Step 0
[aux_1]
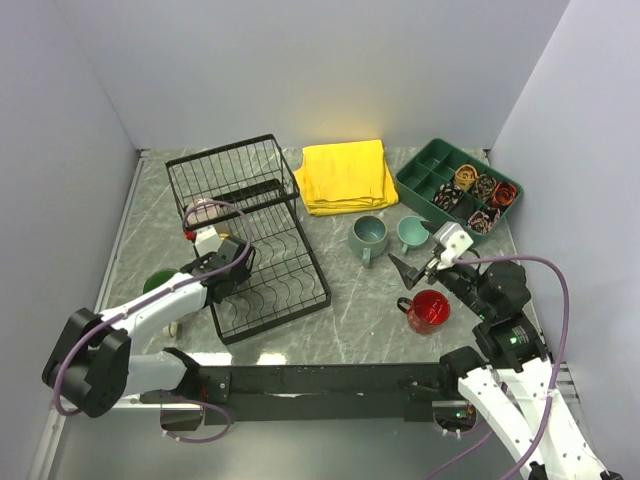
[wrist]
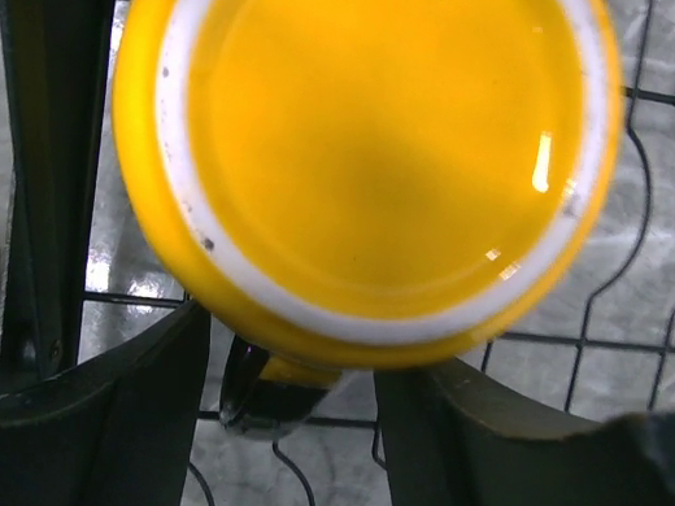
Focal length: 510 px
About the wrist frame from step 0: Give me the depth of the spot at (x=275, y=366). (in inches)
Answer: Around 3.6 in.
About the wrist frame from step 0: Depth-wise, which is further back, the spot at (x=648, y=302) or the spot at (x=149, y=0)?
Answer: It's the spot at (x=648, y=302).
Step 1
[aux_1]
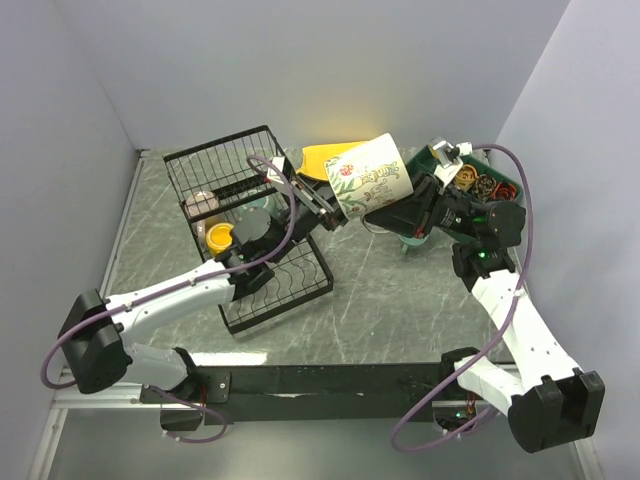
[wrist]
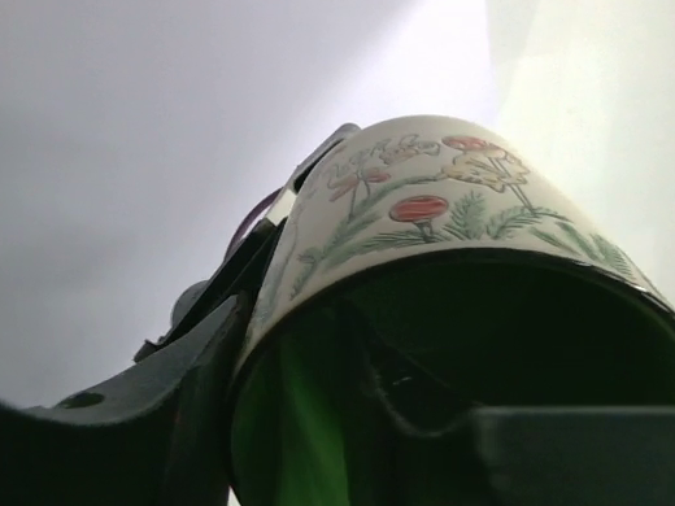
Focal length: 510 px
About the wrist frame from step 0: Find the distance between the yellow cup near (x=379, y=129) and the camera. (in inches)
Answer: Its depth is about 2.9 in.
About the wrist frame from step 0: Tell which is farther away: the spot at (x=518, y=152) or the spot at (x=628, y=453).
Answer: That's the spot at (x=518, y=152).
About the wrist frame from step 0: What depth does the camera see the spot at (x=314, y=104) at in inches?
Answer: Around 2.8 in.
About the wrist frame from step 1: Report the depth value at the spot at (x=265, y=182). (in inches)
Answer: About 25.8 in.
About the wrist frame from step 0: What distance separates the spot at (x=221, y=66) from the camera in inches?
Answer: Roughly 2.7 in from the viewpoint.
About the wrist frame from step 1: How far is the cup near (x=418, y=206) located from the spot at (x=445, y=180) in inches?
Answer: Around 0.6 in, point to point.
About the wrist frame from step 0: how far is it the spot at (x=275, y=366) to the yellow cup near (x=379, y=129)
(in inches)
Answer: Roughly 1.8 in.
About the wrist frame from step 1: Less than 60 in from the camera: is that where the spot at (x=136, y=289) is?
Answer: Yes
